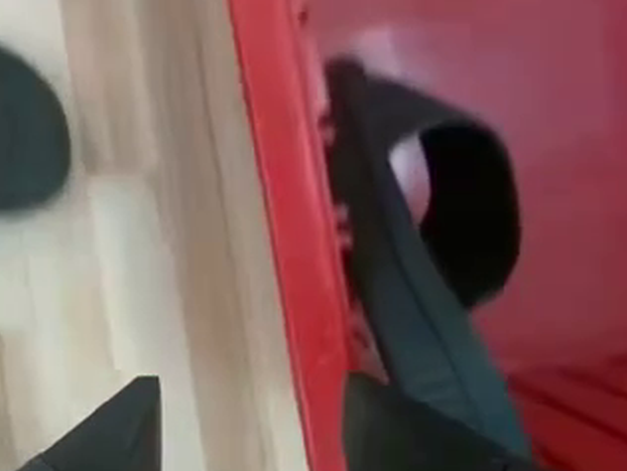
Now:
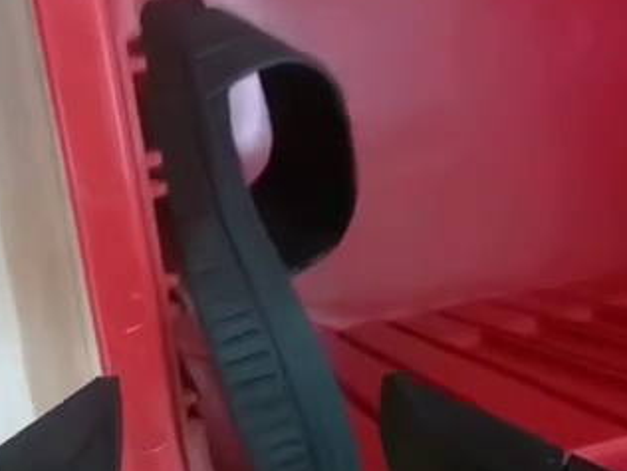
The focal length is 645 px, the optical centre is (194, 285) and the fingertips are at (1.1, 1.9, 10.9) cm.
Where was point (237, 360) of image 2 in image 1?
[423, 391]
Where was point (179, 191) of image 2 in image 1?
[360, 240]
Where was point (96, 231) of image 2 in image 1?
[292, 277]
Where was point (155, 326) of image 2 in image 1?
[343, 360]
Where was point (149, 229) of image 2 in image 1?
[338, 274]
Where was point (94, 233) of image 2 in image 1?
[290, 279]
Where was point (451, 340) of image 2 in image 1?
out of view
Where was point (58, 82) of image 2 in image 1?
[263, 151]
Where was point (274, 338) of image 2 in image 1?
[457, 371]
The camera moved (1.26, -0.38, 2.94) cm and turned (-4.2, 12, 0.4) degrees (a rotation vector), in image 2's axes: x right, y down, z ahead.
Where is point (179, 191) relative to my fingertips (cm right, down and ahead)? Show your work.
Match in image 1: (360, 240)
Lens distortion: small
Corrected for the turn = (360, 240) rotated by (4.2, -12, -0.4) degrees = (222, 193)
Disparity in x = 222 - 179 = 43 px
Pixels from centre = 222 - 194 = 28 px
Depth = (focal length · move right - pixels from centre · move ahead) / disparity = (645 · 1.26 - 28 · 2.94) / 43 = (812.7 - 82.32) / 43 = 730.38 / 43 = 17.0 cm
Right of the camera = (x - centre x) · depth / focal length = (179 - 194) · 17.0 / 645 = -0.4 cm
Down from the camera = (y - centre y) · depth / focal length = (191 - 285) · 17.0 / 645 = -2.5 cm
From the fingertips = (right, down, depth) - fingertips = (-0.4, -2.5, 17.0) - (1.1, 1.9, 10.9) = (-1.5, -4.4, 6.1) cm
Would the fingertips close on that exact spot? no
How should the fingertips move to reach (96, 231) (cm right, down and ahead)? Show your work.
Match in image 1: (292, 277)
Lens distortion: small
Corrected for the turn = (292, 277) rotated by (4.2, -12, -0.4) degrees = (156, 230)
Disparity in x = 156 - 96 = 60 px
Pixels from centre = 156 - 194 = -38 px
Depth = (focal length · move right - pixels from centre · move ahead) / disparity = (645 · 1.26 - (-38) · 2.94) / 60 = (812.7 - (-111.72)) / 60 = 924.42 / 60 = 15.4 cm
Right of the camera = (x - centre x) · depth / focal length = (96 - 194) · 15.4 / 645 = -2.3 cm
Down from the camera = (y - centre y) · depth / focal length = (231 - 285) · 15.4 / 645 = -1.3 cm
From the fingertips = (right, down, depth) - fingertips = (-2.3, -1.3, 15.4) - (1.1, 1.9, 10.9) = (-3.4, -3.2, 4.5) cm
Would the fingertips close on that exact spot? no
